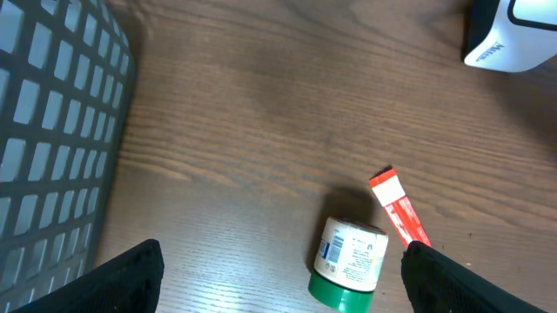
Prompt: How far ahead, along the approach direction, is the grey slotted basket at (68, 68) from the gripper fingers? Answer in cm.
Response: Approx. 14 cm.

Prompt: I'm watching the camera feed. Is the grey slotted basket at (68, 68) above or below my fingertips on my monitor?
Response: The grey slotted basket at (68, 68) appears above the fingertips in the shot.

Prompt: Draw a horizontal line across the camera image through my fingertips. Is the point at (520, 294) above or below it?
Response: The point at (520, 294) appears below the fingertips in the camera image.

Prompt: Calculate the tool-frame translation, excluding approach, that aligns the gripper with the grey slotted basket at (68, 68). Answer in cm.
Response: You'd move 15 cm left and 4 cm up.

